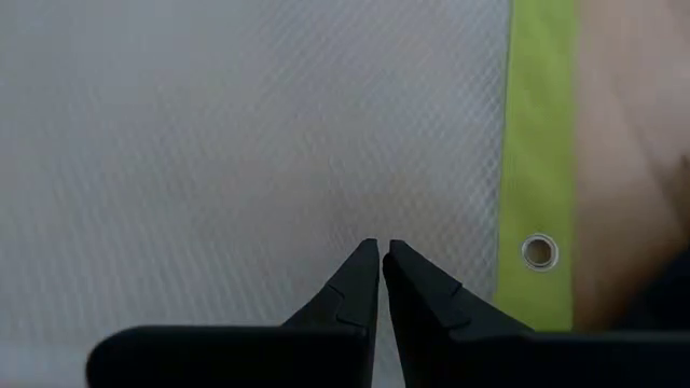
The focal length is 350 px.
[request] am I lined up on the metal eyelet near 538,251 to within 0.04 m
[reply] no
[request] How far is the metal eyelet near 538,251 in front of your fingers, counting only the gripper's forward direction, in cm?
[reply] 1.9 cm
